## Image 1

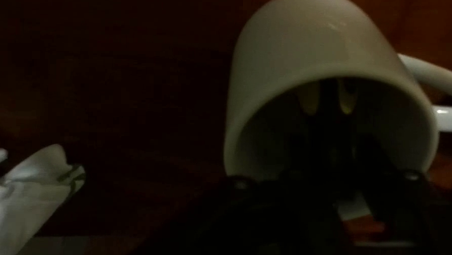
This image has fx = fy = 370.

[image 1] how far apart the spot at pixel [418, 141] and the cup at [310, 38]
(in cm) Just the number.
6.2
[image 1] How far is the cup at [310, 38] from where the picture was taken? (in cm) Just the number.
14.1
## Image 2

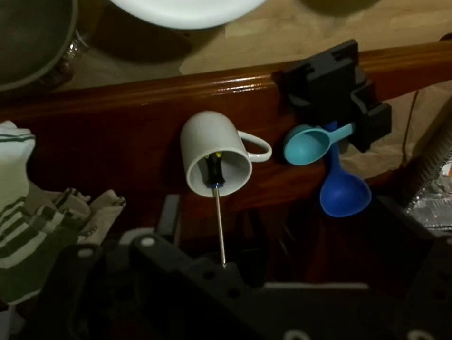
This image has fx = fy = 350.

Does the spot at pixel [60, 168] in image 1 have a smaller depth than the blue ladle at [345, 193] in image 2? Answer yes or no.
Yes
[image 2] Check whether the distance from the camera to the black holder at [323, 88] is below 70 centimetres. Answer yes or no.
Yes
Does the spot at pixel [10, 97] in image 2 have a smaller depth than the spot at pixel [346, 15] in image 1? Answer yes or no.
No
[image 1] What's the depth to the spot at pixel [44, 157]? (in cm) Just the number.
26.9
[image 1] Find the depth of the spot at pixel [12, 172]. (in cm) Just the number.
27.2
